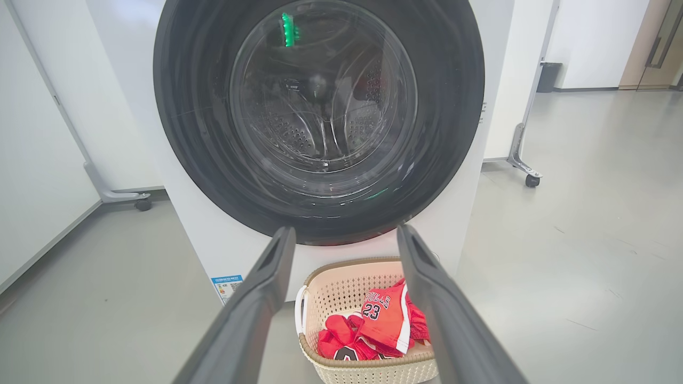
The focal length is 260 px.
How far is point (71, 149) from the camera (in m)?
0.826
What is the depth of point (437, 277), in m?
0.075
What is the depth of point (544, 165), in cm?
122.8
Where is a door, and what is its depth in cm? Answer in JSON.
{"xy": [320, 213], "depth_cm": 46.8}
